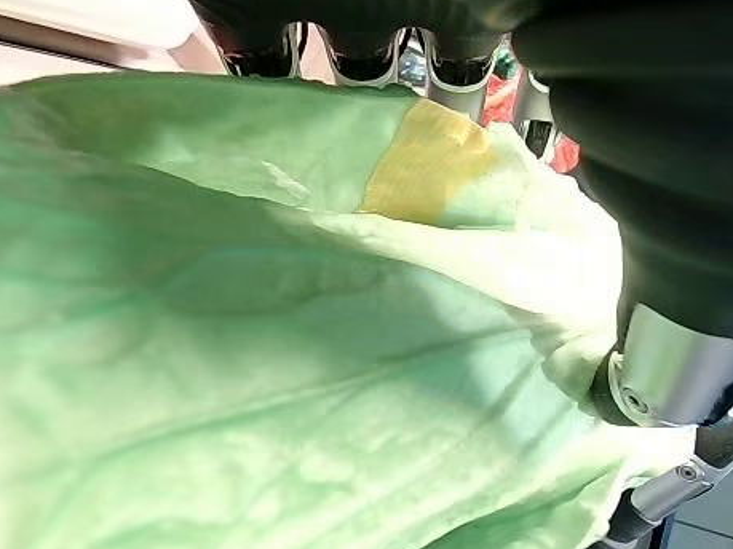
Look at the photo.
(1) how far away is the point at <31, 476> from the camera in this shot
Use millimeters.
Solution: 79 millimeters.
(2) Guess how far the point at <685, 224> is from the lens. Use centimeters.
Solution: 5.5 centimeters.
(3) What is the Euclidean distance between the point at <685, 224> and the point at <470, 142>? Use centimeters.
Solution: 7.3 centimeters.
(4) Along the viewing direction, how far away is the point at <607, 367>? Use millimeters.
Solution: 95 millimeters.
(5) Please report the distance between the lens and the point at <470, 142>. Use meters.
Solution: 0.122 meters.
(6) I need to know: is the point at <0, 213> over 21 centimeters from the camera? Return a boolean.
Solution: False
